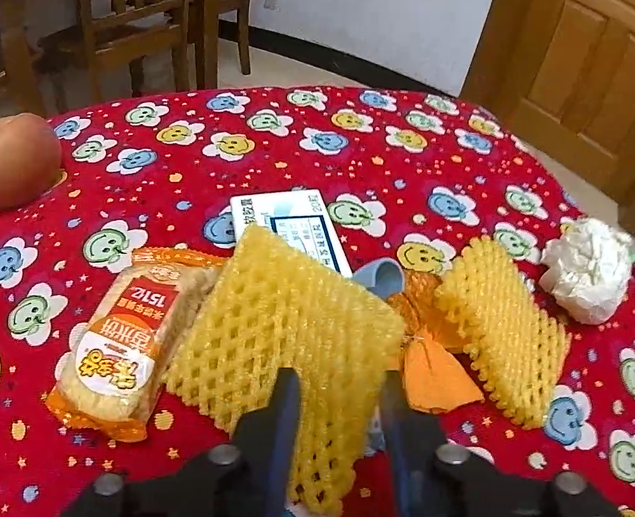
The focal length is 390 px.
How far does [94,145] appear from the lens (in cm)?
27.1

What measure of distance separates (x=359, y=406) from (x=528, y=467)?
0.090 m

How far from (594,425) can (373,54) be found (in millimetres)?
1819

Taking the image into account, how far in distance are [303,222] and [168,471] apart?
0.429ft

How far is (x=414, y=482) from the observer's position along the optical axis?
69mm

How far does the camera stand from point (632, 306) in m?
0.210

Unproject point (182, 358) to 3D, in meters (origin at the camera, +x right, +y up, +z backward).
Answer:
(-0.055, -0.039, -0.147)

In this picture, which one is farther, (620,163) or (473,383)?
(620,163)

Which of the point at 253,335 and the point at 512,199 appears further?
the point at 512,199

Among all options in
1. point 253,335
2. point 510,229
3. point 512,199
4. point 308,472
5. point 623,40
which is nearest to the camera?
point 308,472

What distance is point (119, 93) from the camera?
1484mm

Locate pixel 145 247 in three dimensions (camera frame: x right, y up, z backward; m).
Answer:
(-0.090, 0.006, -0.191)

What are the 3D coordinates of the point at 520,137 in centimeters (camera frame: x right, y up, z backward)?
(94.6, 58.5, -160.9)

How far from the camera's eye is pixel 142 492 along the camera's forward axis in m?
0.065

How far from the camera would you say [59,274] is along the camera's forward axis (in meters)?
0.182

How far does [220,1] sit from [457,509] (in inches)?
65.87

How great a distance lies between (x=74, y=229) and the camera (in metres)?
0.206

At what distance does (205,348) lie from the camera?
14.6 cm

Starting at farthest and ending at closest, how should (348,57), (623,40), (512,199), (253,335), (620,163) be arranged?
1. (348,57)
2. (620,163)
3. (623,40)
4. (512,199)
5. (253,335)

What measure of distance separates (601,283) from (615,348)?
0.170 ft

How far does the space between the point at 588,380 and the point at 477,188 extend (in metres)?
0.163

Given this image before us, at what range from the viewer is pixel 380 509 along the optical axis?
12.4 cm

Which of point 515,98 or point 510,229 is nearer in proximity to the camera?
point 510,229
